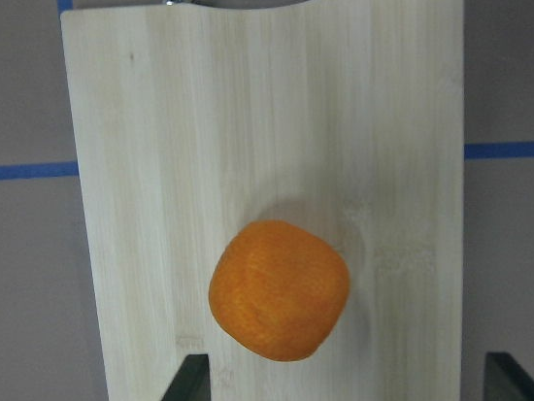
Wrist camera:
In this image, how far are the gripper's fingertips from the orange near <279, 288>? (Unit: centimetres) Approximately 6.7 cm
